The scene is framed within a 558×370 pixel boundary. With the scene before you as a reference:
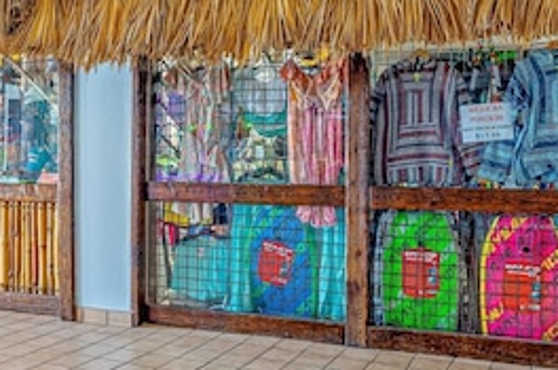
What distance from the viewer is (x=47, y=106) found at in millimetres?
5188

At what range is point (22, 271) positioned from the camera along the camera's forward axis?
514cm

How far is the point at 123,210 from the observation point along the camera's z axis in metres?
4.81

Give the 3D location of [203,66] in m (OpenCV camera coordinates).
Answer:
(-0.53, -0.82, 4.69)

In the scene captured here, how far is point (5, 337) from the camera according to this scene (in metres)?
4.42

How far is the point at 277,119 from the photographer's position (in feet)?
15.1

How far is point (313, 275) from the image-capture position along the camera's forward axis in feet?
14.9

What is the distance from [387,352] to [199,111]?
6.80ft

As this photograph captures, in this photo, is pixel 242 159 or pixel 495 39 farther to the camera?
pixel 242 159

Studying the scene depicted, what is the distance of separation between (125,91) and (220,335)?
1.84 metres

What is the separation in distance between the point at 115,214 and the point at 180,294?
29.5 inches

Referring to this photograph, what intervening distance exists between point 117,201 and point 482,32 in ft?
8.88

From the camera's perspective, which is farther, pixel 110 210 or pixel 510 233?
pixel 110 210

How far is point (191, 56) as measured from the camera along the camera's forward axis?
14.8ft

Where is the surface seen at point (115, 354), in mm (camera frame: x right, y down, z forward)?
(-1005, 1034, 4064)

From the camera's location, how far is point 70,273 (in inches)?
193

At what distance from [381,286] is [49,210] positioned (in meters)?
2.55

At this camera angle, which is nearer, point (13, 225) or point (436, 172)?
point (436, 172)

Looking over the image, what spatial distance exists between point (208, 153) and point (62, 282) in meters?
1.46

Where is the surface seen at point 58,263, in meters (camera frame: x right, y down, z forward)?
(-1.66, 0.59, 4.98)

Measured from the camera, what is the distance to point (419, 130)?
4314 mm
